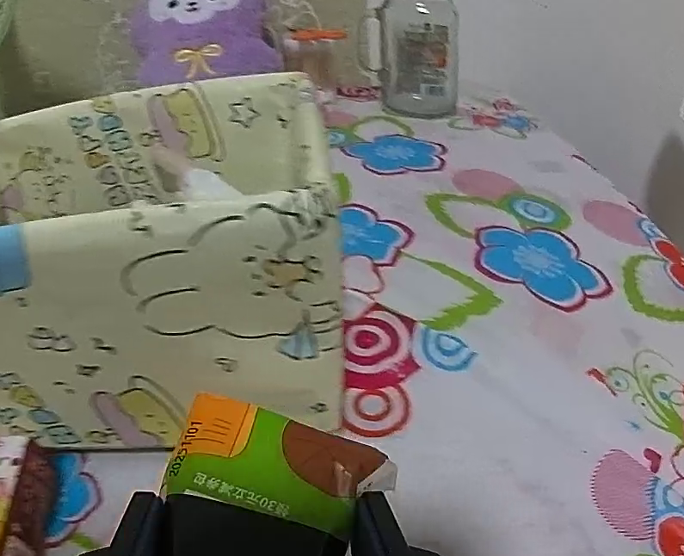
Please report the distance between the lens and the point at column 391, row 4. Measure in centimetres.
44.9 centimeters
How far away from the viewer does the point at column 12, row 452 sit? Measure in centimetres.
14.7 centimeters
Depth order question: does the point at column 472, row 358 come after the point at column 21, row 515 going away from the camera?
yes
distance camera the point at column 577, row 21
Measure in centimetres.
58.5 centimeters
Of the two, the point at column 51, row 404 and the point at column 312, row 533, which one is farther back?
the point at column 51, row 404
